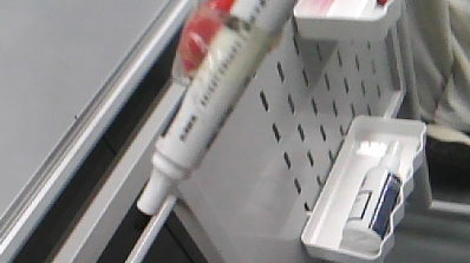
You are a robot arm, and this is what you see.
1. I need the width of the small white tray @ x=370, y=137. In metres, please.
0.086
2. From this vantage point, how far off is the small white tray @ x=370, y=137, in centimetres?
70.4
